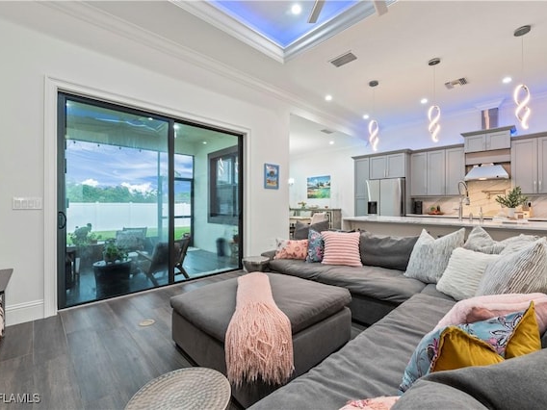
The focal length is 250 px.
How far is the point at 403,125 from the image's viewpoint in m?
6.65

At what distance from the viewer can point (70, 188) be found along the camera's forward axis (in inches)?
114

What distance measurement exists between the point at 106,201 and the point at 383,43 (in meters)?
4.07

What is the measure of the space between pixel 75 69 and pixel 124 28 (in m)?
0.76

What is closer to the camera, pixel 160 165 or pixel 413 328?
pixel 413 328

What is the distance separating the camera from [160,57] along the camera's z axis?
336 cm

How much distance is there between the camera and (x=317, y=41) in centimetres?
331

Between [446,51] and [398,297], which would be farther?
[446,51]

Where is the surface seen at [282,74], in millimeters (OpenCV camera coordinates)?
(164, -2151, 4170)

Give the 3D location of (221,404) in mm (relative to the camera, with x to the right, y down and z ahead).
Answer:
(-183, 709, 904)

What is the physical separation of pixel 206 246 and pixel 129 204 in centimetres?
130

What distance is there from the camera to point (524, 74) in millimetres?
3983

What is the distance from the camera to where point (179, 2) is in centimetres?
270

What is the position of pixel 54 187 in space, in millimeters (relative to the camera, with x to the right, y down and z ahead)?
(-2239, -182, 2681)

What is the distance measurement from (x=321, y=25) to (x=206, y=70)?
173cm

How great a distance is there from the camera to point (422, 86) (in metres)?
4.46

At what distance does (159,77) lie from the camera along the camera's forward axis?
3375 millimetres

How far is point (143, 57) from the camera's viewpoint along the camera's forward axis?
3.24m

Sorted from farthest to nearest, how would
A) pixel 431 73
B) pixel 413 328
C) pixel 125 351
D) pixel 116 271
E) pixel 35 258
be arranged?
pixel 431 73 > pixel 116 271 > pixel 35 258 > pixel 125 351 > pixel 413 328

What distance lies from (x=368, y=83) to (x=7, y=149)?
16.0 ft

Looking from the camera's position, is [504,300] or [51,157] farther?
[51,157]

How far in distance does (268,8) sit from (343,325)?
11.3 feet

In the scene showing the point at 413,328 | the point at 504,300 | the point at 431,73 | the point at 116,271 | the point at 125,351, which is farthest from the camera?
the point at 431,73
